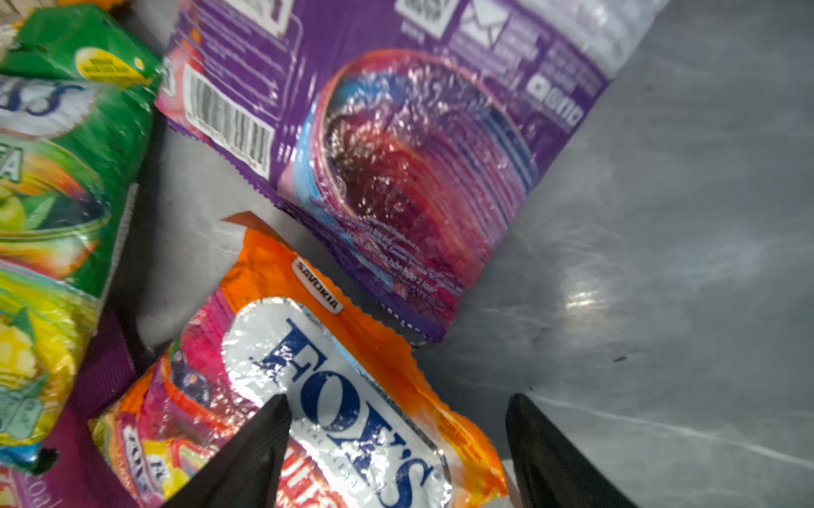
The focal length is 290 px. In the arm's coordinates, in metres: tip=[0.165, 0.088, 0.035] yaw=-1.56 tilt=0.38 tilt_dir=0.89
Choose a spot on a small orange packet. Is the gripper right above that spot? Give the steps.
Small orange packet: pixel (383, 448)
Going straight down, the gripper lands at: (394, 409)
Offset right in the picture ≈ -0.001 m
Offset up in the picture ≈ -0.008 m
Picture right, in the arm's axes = (cos(yaw), sin(yaw)) = (cos(-1.56), sin(-1.56)) = (0.011, -1.000)
Picture up, in the arm's axes = (-sin(yaw), cos(yaw)) = (1.000, 0.011)
Move = offset right × picture right + offset up × picture up = -0.001 × (0.011, -1.000) + (-0.008) × (1.000, 0.011) = (-0.008, 0.001) m
New position = tip + move = (0.165, 0.088) + (-0.008, 0.001) = (0.157, 0.089) m
Distance to move = √((-0.008)² + 0.001²) = 0.008 m
Lined up (within 0.02 m)? 0.008 < 0.02, so yes
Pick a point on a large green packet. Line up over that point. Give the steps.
Large green packet: pixel (80, 76)
Going straight down, the gripper lands at: (394, 409)
Offset right in the picture ≈ -0.139 m
Offset up in the picture ≈ 0.109 m
Picture right, in the arm's axes = (cos(yaw), sin(yaw)) = (cos(-1.56), sin(-1.56)) = (0.011, -1.000)
Picture up, in the arm's axes = (-sin(yaw), cos(yaw)) = (1.000, 0.011)
Move = offset right × picture right + offset up × picture up = -0.139 × (0.011, -1.000) + 0.109 × (1.000, 0.011) = (0.107, 0.140) m
New position = tip + move = (0.165, 0.088) + (0.107, 0.140) = (0.272, 0.228) m
Distance to move = √(0.107² + 0.140²) = 0.176 m
Lined up before the move (within 0.02 m)? 0.176 ≥ 0.02, so no
